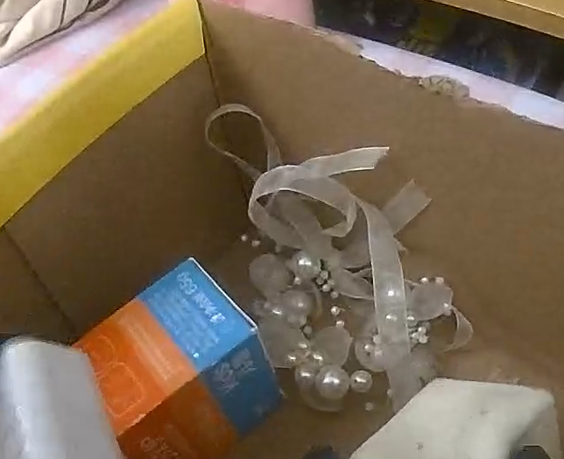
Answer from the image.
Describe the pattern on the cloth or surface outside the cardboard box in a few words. Pink and white checks.
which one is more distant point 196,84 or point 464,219 Point 196,84
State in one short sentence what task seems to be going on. Items seem to be getting put into or picked out of a cardboard box.
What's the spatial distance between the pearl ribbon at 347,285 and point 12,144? 12.5 centimetres
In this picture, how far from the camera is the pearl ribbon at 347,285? 23.4 centimetres
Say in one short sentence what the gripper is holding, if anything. The gripper does not appear to be holding anything.
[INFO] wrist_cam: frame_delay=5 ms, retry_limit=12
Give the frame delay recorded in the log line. 5 ms
